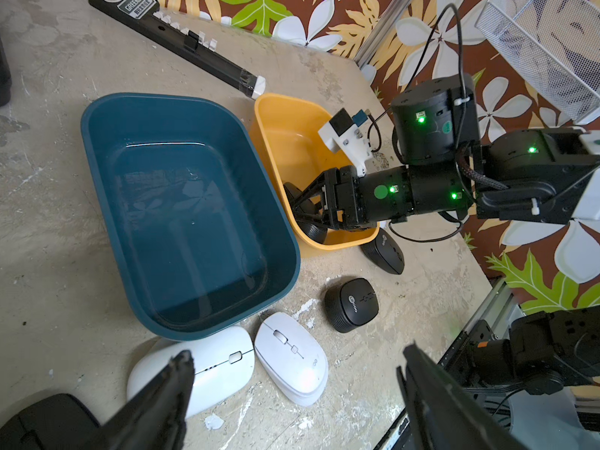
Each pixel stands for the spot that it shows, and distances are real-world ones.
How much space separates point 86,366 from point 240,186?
8.87 inches

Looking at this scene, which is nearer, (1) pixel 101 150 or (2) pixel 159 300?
(2) pixel 159 300

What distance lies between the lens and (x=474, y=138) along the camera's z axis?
0.712ft

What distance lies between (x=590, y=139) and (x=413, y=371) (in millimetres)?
273

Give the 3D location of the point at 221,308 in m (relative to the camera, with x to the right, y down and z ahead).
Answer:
(-0.086, 0.085, 0.278)

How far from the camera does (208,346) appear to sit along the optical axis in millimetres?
237

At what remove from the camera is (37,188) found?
0.806ft

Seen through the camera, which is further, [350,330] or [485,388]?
[485,388]

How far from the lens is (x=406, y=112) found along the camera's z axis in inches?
8.69

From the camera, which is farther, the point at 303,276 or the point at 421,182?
the point at 303,276

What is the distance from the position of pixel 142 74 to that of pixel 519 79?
0.752m

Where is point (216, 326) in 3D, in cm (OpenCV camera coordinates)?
(-6.9, 7.9, 21.2)

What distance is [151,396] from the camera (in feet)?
0.237

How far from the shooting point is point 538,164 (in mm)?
205

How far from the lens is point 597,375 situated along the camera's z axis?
1.026 ft

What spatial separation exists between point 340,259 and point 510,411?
0.402 meters

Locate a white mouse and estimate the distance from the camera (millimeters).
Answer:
(215, 362), 233 millimeters

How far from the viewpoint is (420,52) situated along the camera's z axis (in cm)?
69.8
